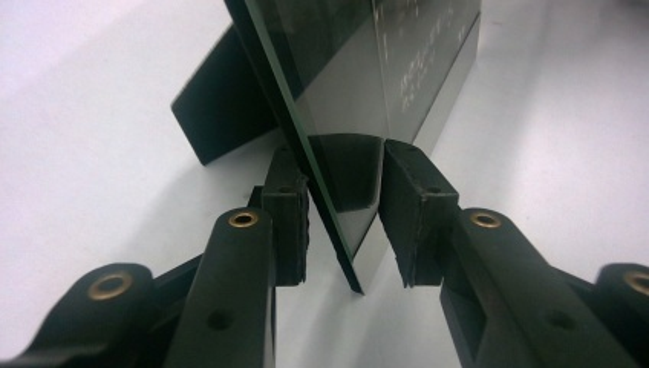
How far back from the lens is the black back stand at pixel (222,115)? About 154 millimeters
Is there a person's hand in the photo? No, there isn't.
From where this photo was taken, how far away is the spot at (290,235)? About 79 millimeters
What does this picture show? Two dark gripper fingers are positioned on either side of the edge of an upright glass panel with a dark support behind it, on a pale surface.
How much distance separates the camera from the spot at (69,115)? About 183 millimeters
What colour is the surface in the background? White.
